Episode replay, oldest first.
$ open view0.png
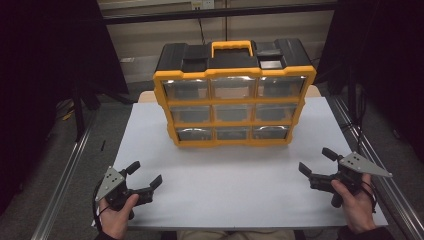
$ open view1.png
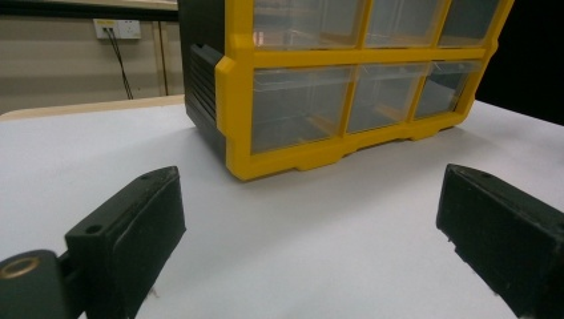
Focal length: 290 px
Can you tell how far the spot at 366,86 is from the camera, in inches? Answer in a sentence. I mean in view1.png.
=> The distance from the camera to the spot at 366,86 is 12.6 inches.
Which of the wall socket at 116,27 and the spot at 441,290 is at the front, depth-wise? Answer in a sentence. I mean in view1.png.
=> Measured from the camera, the closer of the wall socket at 116,27 and the spot at 441,290 is the spot at 441,290.
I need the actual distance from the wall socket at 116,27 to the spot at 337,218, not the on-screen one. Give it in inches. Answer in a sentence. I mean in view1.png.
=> The distance separating the wall socket at 116,27 and the spot at 337,218 is roughly 58.6 inches.
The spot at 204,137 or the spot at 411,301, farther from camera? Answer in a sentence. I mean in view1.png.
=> Checking the spot at 204,137 against the spot at 411,301, the farther from the camera turns out to be the spot at 204,137.
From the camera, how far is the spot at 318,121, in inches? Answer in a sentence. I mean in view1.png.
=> The distance from the camera to the spot at 318,121 is 12.0 inches.
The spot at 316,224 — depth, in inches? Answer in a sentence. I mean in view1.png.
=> The distance between the lens and the spot at 316,224 is 9.5 inches.
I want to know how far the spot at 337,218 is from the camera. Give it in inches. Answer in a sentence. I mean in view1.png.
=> The depth of the spot at 337,218 is 9.8 inches.
